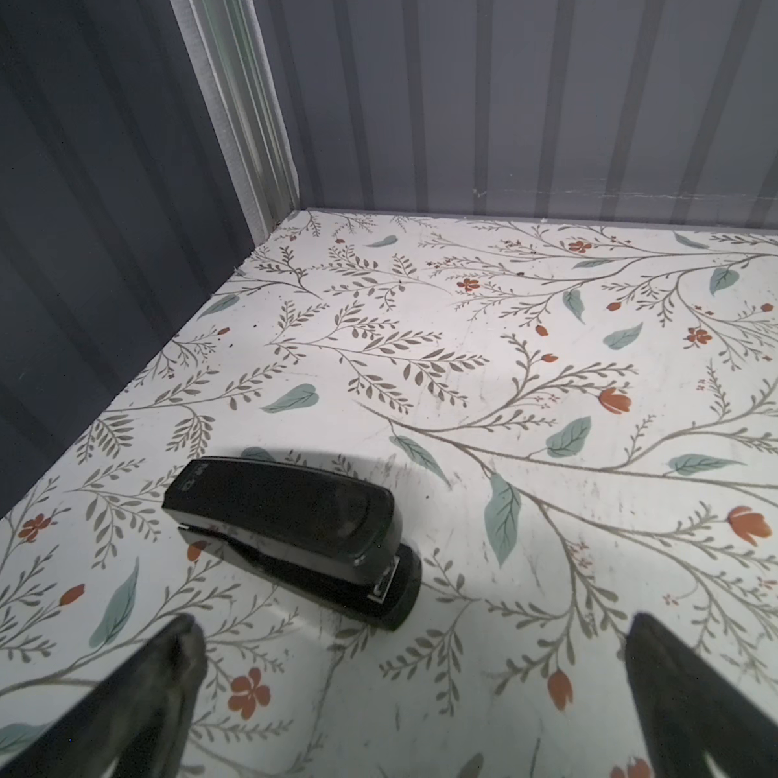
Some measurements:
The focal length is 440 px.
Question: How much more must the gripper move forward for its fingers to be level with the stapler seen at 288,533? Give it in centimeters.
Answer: 4.9

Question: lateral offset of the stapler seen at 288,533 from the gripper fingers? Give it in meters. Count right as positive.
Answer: -0.041

